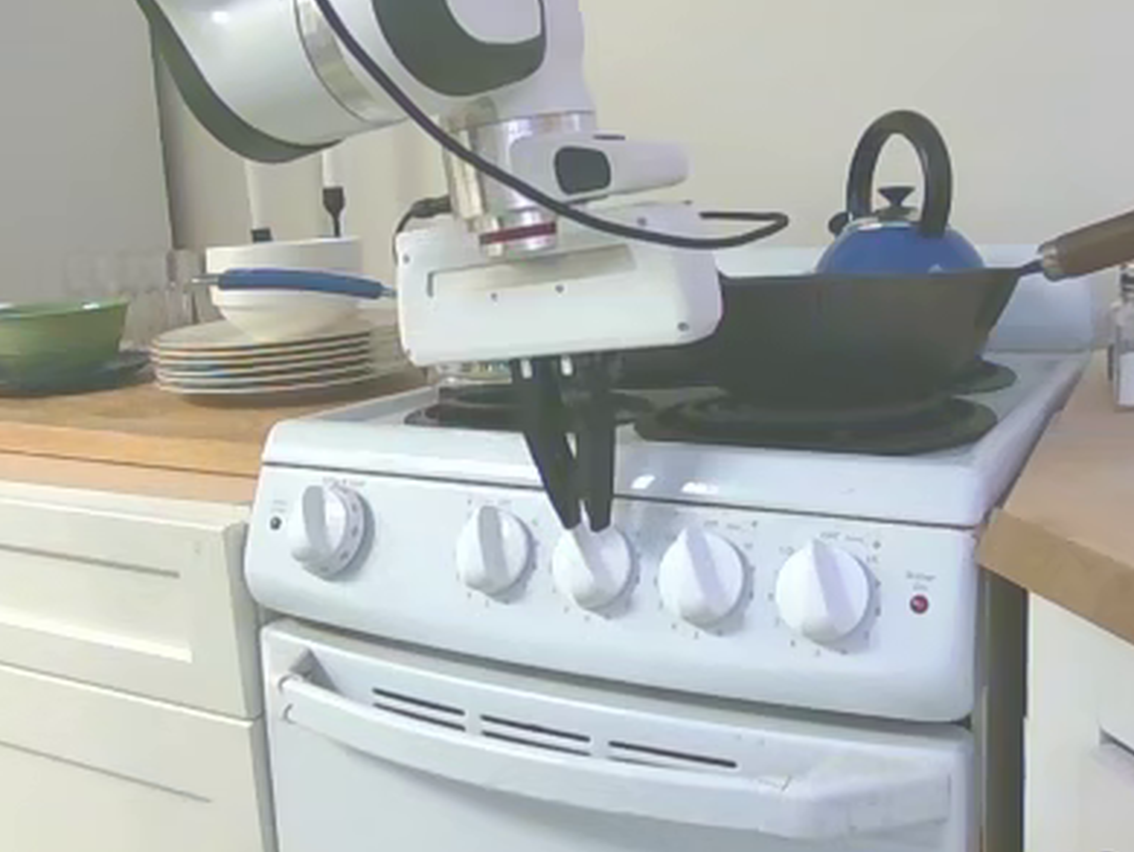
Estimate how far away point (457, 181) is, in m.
0.607
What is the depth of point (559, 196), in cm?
58.2
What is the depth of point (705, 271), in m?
0.585
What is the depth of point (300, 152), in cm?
59.3
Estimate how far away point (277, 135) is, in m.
0.569
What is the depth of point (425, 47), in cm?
50.5
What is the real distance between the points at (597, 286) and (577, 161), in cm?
6.6
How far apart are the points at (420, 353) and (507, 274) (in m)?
0.081
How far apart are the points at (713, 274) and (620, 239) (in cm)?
5.1
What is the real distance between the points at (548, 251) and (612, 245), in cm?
4.1
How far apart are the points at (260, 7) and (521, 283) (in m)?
0.191
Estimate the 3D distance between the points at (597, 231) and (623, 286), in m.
0.031
